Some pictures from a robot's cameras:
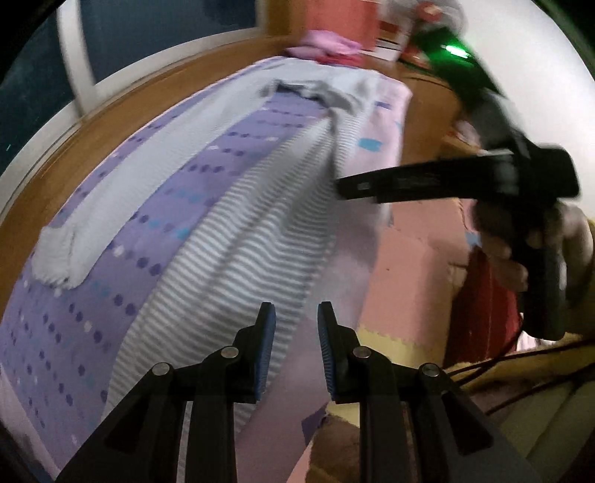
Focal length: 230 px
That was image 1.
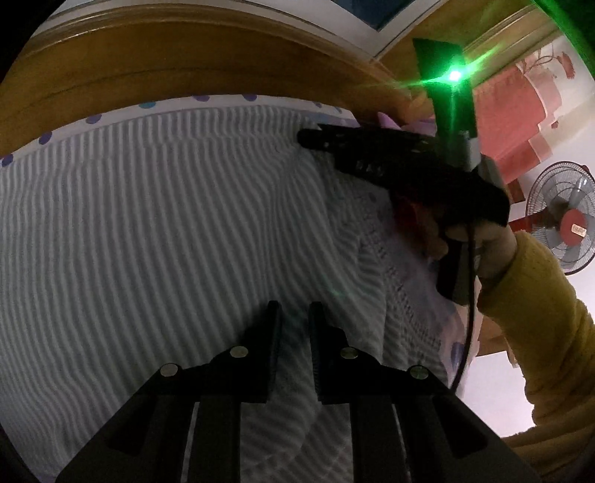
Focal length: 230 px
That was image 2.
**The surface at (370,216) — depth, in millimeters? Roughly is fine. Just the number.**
192

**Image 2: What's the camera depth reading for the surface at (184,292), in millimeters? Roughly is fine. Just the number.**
105

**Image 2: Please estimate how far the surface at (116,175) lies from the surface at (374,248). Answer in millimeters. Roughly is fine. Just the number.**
192

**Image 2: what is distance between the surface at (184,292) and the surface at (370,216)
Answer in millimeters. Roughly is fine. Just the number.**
158

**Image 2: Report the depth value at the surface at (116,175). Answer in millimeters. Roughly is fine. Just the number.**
94

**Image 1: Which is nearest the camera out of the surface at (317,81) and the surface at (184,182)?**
surface at (184,182)

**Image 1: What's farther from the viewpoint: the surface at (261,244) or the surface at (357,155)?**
surface at (357,155)

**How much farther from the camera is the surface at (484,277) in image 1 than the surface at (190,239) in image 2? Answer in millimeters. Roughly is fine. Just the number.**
601

